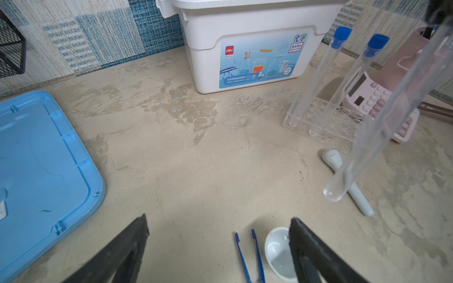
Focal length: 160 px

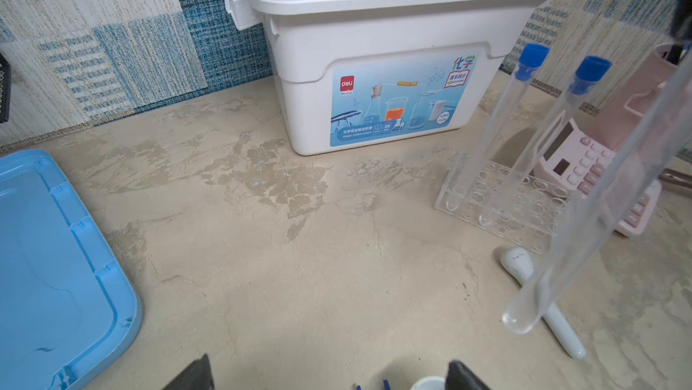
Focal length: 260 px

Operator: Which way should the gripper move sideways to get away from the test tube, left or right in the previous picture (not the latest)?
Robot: left
